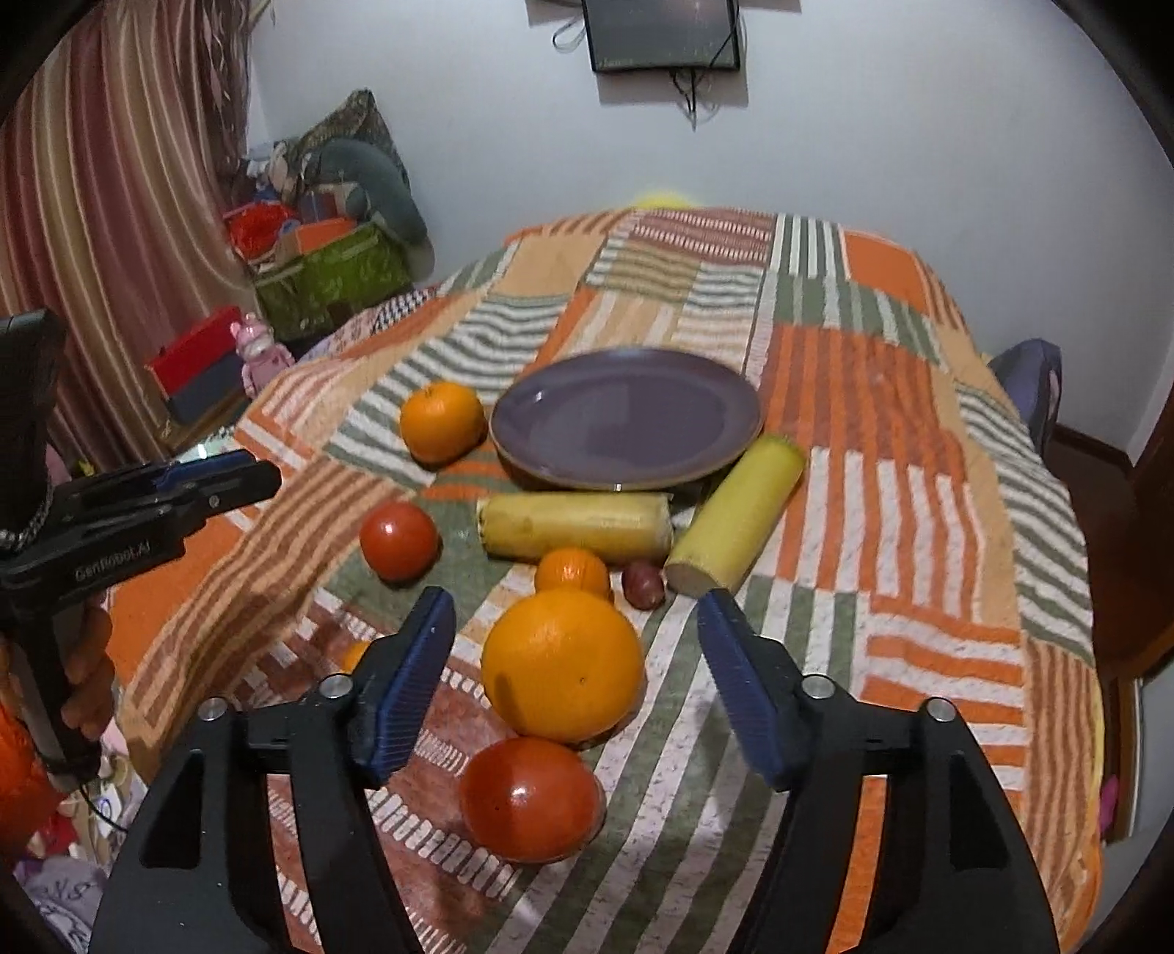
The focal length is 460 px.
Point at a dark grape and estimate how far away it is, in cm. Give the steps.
Pixel: (644, 584)
Edge pixels: (635, 562), (650, 609)
Apparent span = sqrt((650 - 635)**2 + (609 - 562)**2) = 49 px
Physical span ~ 2.5 cm
Distance from the camera = focal length * physical span / apparent span = 460 * 2.5 / 49 = 23.5 cm
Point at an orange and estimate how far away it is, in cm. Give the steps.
Pixel: (442, 420)
Edge pixels: (403, 442), (482, 402)
Apparent span = sqrt((482 - 403)**2 + (442 - 402)**2) = 89 px
Physical span ~ 6.8 cm
Distance from the camera = focal length * physical span / apparent span = 460 * 6.8 / 89 = 35.1 cm
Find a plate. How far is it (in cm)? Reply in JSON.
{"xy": [624, 419], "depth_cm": 33.4}
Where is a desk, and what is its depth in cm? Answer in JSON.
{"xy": [918, 514], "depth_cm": 21.6}
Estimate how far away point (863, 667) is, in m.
0.17
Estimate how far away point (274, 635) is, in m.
0.23
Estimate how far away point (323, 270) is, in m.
1.19
